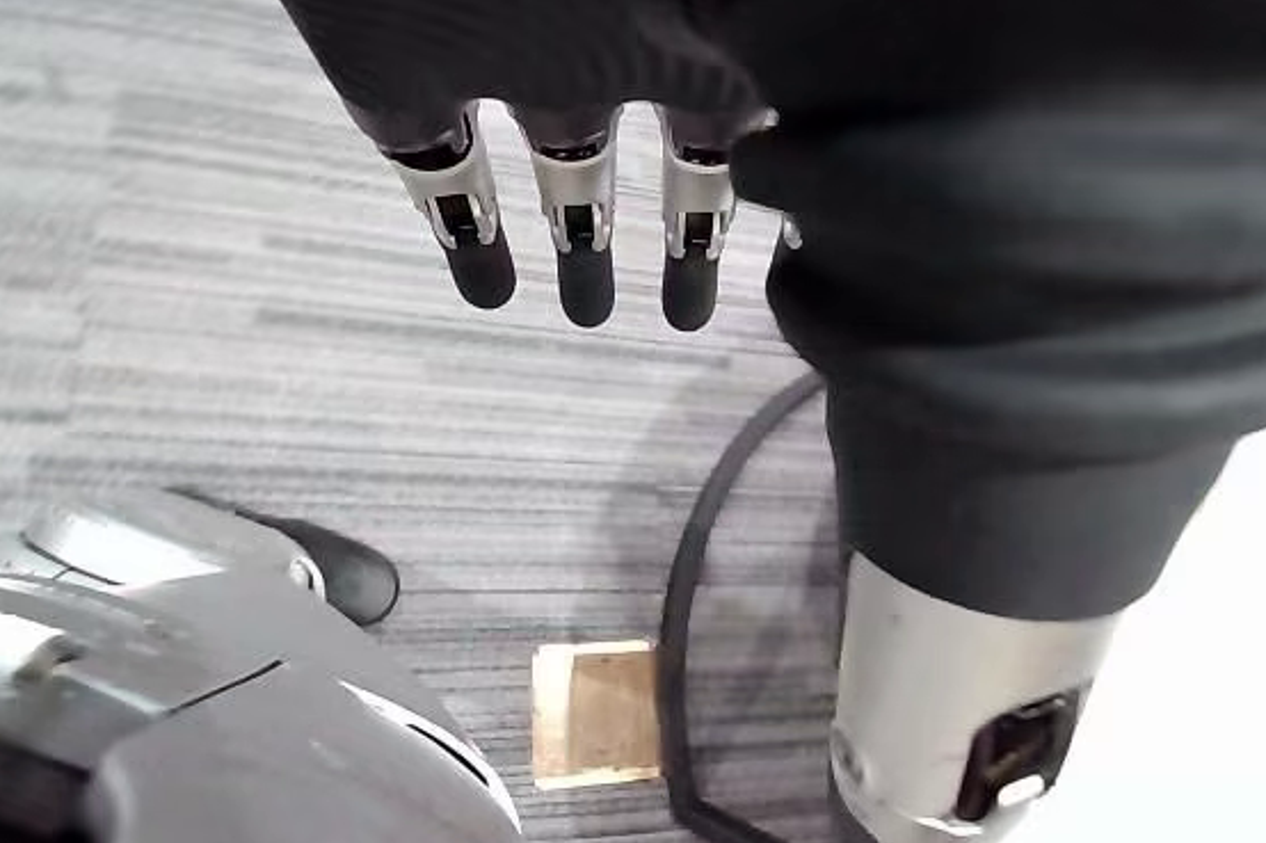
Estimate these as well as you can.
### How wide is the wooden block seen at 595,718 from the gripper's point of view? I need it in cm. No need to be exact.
10 cm

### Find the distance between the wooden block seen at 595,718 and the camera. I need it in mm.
568 mm

